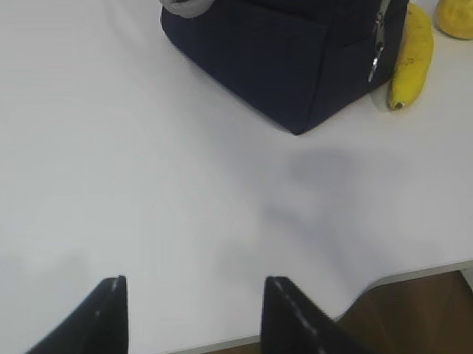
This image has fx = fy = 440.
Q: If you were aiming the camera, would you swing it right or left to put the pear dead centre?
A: right
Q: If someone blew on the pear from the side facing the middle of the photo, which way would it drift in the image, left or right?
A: right
